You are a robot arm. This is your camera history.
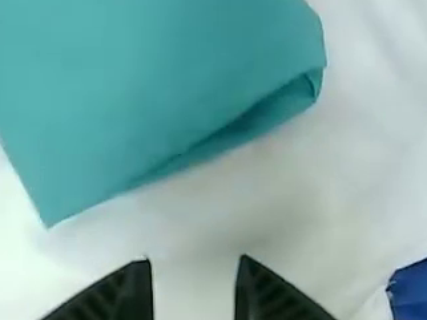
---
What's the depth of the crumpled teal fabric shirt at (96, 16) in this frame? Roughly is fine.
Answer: approx. 20cm
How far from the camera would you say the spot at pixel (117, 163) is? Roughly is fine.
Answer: approx. 20cm
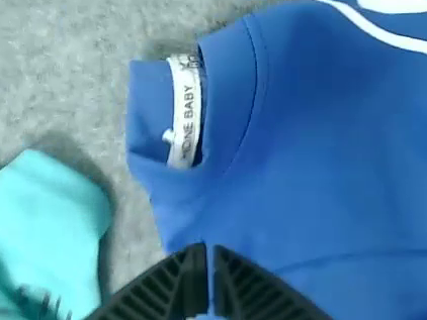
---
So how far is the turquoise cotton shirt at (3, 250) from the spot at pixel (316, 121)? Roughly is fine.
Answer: approx. 15cm
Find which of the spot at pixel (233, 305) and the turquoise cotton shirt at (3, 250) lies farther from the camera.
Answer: the turquoise cotton shirt at (3, 250)
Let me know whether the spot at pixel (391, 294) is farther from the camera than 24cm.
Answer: no
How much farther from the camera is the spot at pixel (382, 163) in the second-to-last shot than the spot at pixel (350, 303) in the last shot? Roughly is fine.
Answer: 3cm
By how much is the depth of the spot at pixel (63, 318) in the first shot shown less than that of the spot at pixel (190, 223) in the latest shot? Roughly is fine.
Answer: 9cm
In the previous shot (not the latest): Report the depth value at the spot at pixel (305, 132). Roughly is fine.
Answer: approx. 21cm
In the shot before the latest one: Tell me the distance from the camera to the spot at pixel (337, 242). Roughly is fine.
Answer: approx. 21cm
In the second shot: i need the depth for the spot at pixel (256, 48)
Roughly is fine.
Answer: approx. 19cm
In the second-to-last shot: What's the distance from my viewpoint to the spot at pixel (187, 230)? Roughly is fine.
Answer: approx. 21cm
